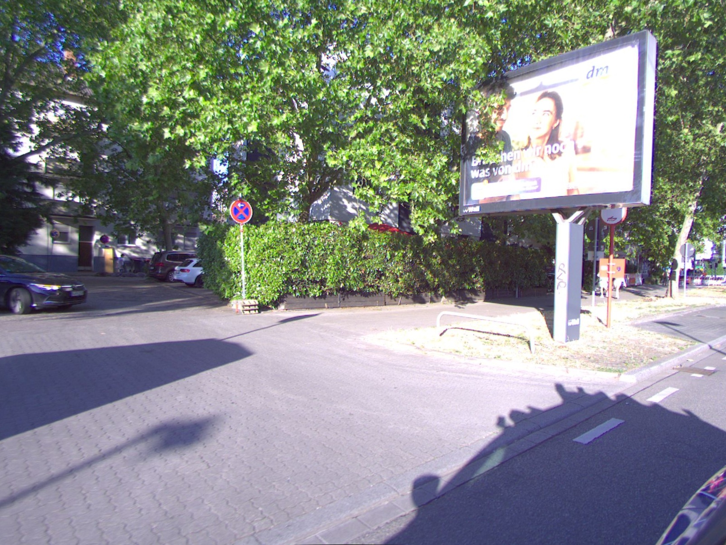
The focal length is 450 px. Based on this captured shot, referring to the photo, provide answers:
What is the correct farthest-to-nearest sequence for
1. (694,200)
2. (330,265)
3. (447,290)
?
(694,200)
(447,290)
(330,265)

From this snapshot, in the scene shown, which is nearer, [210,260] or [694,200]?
[210,260]

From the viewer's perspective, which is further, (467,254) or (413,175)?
(467,254)

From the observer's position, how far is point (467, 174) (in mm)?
10371

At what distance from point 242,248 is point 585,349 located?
340 inches

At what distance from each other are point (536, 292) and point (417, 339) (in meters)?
16.7

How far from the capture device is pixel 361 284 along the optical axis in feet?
45.6

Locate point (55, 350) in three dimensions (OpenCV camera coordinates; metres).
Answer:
(-4.50, 1.09, 6.45)

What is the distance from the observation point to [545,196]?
8820 millimetres

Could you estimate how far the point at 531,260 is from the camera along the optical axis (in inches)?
839

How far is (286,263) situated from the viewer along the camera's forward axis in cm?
1168

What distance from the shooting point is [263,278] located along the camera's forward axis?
11.8 m

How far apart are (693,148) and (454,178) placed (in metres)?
16.3

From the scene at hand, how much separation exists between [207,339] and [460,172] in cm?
688

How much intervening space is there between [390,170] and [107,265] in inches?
1206

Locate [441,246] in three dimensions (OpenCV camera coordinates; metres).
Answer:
(2.76, -0.90, 16.05)

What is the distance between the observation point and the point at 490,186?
9979 millimetres

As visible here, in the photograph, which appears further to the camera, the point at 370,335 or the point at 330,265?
the point at 330,265

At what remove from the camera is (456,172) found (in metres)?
11.3

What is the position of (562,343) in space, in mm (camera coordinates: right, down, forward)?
(3494, 1194, 8034)

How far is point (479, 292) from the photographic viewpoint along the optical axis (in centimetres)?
1897

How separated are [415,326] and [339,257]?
421 cm

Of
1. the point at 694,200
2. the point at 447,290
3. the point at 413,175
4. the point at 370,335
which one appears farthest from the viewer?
the point at 694,200
